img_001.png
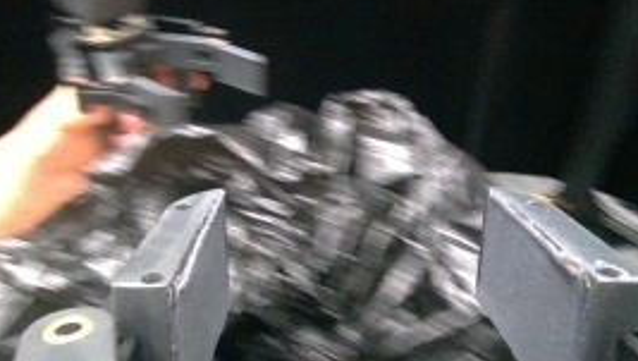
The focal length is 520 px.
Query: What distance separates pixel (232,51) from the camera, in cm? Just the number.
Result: 34.9
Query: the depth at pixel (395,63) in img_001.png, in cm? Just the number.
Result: 138.4
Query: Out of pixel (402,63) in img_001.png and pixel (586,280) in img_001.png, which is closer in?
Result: pixel (586,280) in img_001.png
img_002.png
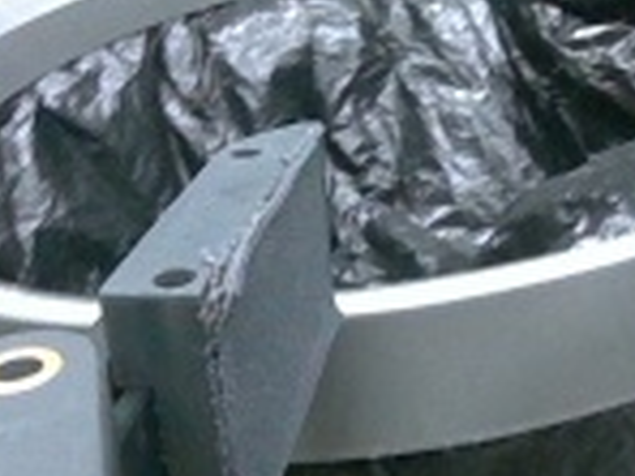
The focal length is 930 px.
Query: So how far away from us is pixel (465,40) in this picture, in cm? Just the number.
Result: 31.7
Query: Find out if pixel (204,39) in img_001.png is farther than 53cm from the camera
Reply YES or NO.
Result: NO.
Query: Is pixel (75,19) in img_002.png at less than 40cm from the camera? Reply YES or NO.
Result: YES.
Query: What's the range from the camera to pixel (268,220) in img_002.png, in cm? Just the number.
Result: 8.9
